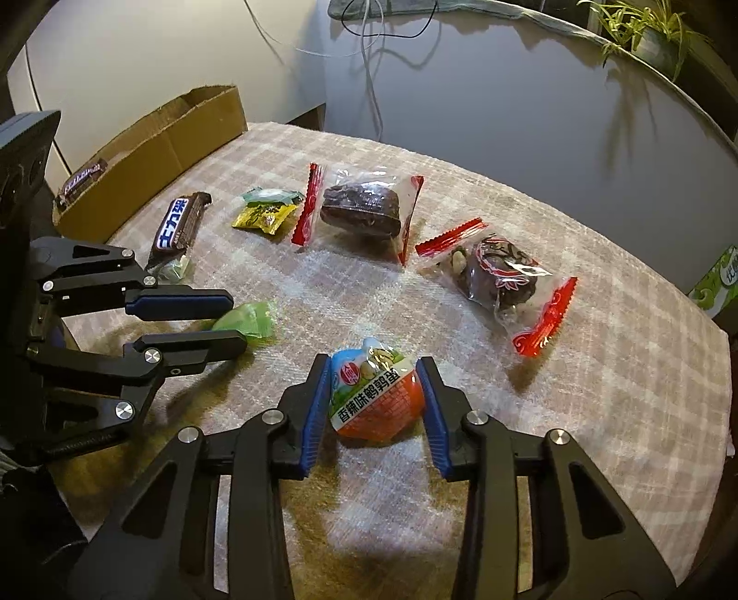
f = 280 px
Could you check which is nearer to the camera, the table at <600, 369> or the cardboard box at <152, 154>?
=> The closer one is the table.
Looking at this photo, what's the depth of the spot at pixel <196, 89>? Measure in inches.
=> Looks like 11 in.
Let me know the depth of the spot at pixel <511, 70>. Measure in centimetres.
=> I'd say 37 cm.
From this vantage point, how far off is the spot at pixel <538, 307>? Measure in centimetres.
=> That's 12 cm.
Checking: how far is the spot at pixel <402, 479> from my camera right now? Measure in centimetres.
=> The camera is 10 cm from the spot at pixel <402, 479>.
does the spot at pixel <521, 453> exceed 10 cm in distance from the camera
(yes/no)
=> no
